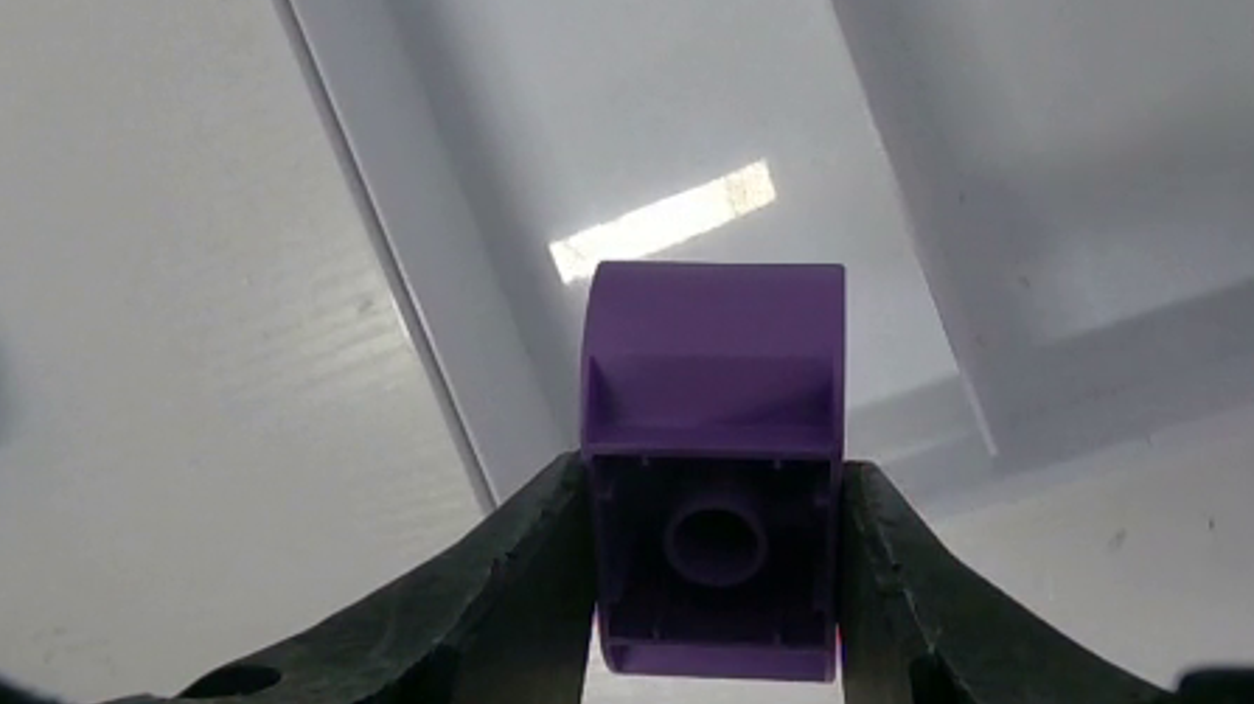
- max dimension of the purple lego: 0.05 m
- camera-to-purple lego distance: 0.14 m
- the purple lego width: 0.03 m
